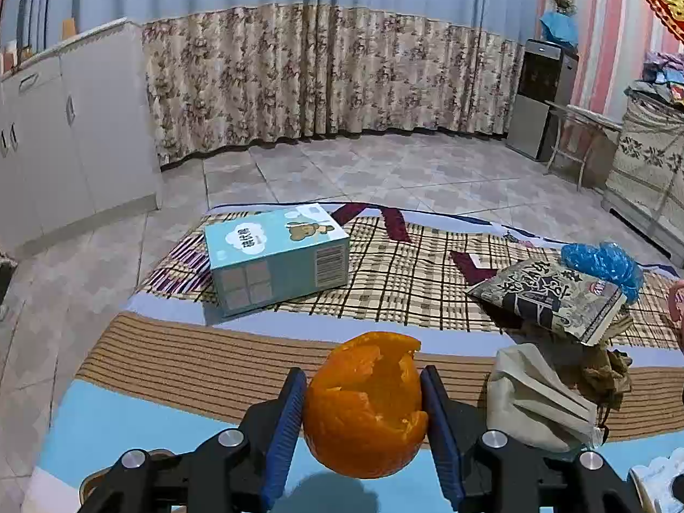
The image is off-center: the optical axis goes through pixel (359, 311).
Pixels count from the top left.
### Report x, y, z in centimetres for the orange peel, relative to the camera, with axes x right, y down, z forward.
0.1, 3.2, 9.2

